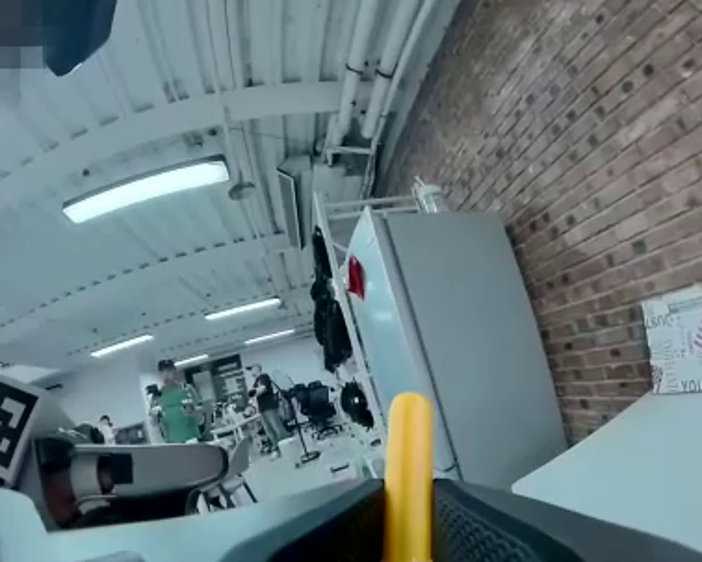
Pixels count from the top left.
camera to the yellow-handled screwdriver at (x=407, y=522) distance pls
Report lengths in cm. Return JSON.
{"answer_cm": 7.6}

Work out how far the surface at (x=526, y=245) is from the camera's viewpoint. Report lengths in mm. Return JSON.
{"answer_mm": 1003}

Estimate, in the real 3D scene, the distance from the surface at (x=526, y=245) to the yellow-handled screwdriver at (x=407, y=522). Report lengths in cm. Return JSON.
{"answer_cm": 117.3}

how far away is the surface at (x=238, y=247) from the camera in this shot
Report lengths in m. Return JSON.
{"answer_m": 3.642}

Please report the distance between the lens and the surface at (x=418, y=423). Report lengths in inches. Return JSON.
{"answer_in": 3.9}

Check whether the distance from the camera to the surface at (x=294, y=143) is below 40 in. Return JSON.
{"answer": false}

